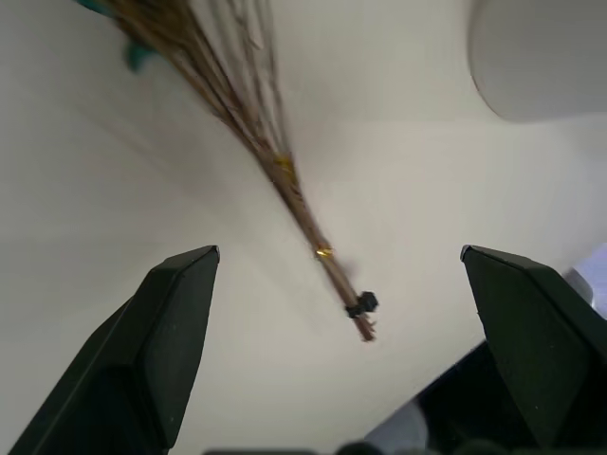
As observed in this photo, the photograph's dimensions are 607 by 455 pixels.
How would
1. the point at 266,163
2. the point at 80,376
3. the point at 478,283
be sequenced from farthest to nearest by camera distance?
the point at 266,163 → the point at 478,283 → the point at 80,376

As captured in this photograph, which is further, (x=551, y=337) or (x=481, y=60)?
(x=481, y=60)

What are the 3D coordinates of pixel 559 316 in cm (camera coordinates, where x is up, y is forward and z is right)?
(-1.6, 6.6, 4.5)

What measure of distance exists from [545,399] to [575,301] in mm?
19

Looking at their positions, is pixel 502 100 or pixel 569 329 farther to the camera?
pixel 502 100

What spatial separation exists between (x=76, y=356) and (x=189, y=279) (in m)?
0.025

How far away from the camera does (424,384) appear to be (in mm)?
223

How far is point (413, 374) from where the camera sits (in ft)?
0.720

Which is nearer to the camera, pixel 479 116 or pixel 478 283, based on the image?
pixel 478 283

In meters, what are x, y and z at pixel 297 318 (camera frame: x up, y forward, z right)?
(-0.045, 0.188, -0.003)

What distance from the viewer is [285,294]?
0.183m

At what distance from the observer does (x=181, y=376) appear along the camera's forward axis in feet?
0.244

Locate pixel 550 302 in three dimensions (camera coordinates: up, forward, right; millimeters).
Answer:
(-14, 68, 46)

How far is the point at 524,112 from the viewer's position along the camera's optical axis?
0.197 metres

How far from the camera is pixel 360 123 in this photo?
0.609ft

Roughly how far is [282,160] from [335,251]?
5.5 cm

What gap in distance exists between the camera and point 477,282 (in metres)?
0.099

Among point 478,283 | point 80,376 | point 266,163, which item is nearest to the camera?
point 80,376

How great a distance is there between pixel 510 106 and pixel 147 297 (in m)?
0.199

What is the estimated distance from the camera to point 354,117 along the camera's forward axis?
0.603ft

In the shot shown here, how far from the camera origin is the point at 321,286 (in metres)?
0.189

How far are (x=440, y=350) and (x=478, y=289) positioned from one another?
140 mm
